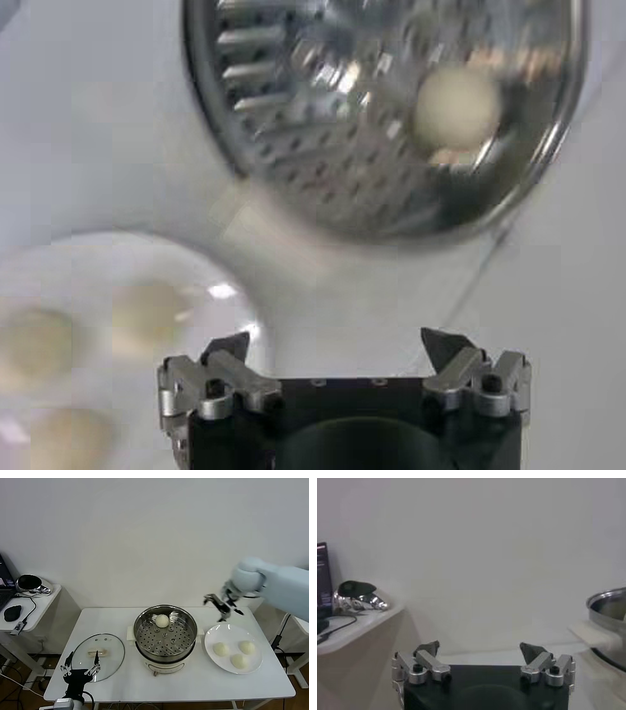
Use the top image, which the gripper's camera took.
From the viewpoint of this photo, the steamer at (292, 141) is 33 cm away.
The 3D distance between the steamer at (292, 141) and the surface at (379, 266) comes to 26 cm.
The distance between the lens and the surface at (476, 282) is 59 cm.
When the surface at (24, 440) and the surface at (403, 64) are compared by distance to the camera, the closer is the surface at (403, 64).
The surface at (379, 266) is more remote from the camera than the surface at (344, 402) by 38 cm.
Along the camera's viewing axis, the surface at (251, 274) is 48 cm out.
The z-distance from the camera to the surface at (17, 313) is 41 cm.
